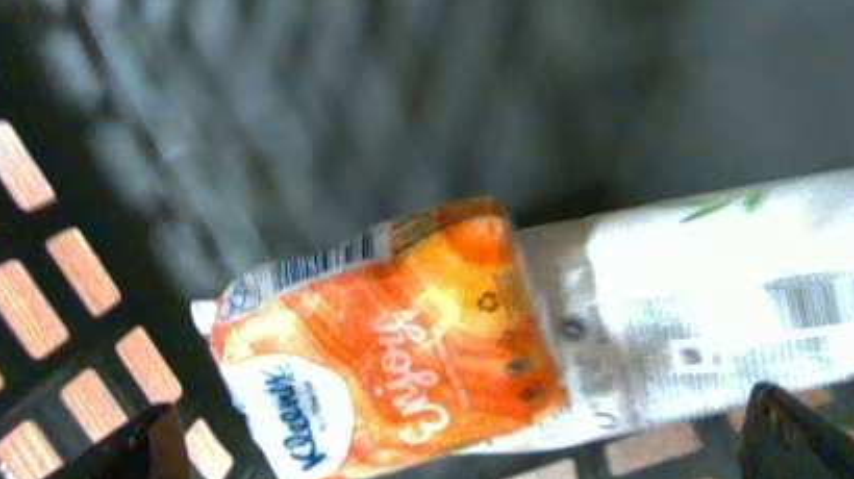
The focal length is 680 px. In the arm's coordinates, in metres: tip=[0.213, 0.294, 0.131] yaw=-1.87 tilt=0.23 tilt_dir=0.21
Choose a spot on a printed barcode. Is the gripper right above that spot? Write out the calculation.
Printed barcode: pixel (817, 300)
Where the gripper would land: (471, 288)
Error right in the image ≈ 0.085 m
Error up in the image ≈ -0.009 m
Image right, in the arm's axes = (cos(yaw), sin(yaw)) = (cos(-1.87), sin(-1.87)) = (-0.295, -0.956)
Image up, in the arm's axes = (-sin(yaw), cos(yaw)) = (0.956, -0.295)
Move = error right · image right + error up · image up = 0.085 · (-0.295, -0.956) + (-0.009) · (0.956, -0.295) = (-0.034, -0.079) m
New position = tip + move = (0.213, 0.294) + (-0.034, -0.079) = (0.179, 0.215) m
Length of the move = √((-0.034)² + (-0.079)²) = 0.086 m
Lined up (within 0.02 m)? 0.086 ≥ 0.02, so no
